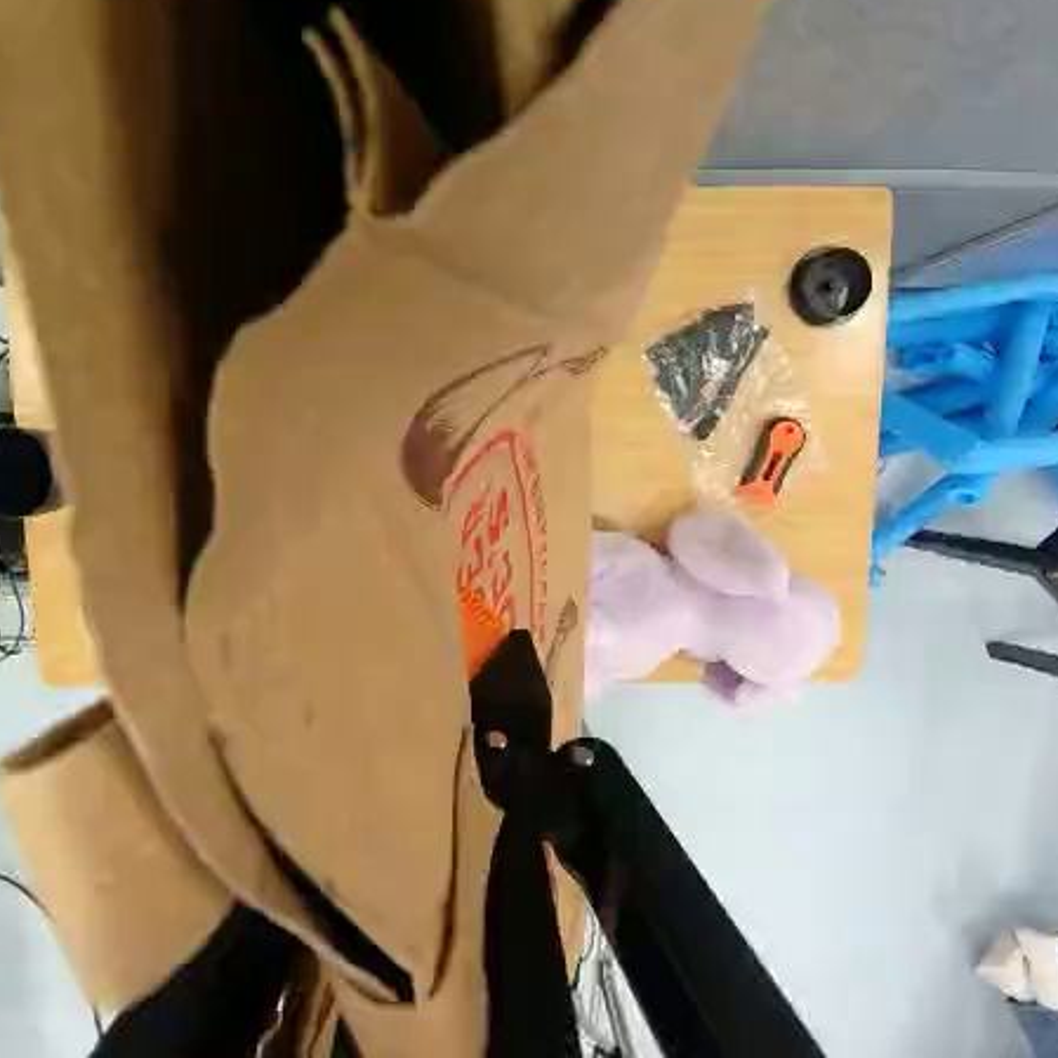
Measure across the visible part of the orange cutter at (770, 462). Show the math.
Actual span: about 10.9 cm
Endpoints: (750, 503), (792, 418)
Span in the image = sqrt((792 - 750)^2 + (503 - 418)^2) = 95 px
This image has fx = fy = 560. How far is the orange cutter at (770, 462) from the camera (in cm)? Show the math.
Depth = focal length * actual span / span in the image = 560 * 10.9 / 95 = 64.3 cm
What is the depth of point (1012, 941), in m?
1.373
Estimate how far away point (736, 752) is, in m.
1.450
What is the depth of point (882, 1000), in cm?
152.4
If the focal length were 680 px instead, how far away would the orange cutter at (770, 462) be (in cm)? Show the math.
Depth = focal length * actual span / span in the image = 680 * 10.9 / 95 = 78.0 cm
